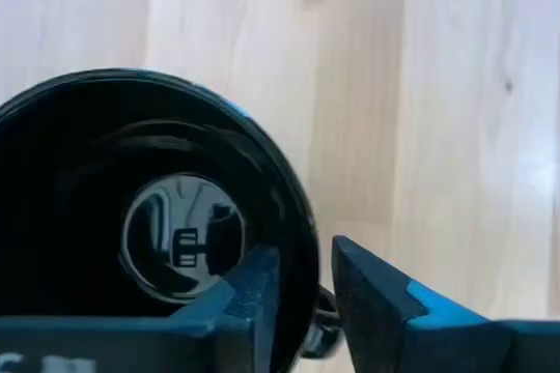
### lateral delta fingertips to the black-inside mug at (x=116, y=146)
Best guess: 7 cm left.

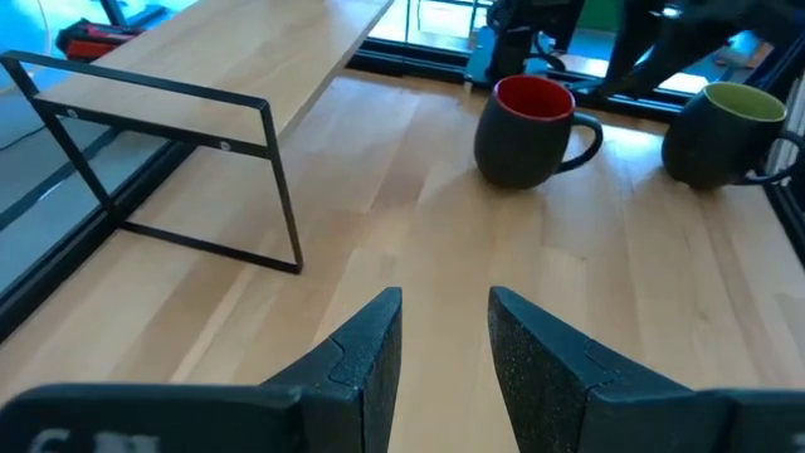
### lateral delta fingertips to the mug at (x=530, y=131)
Best guess: 12 cm right.

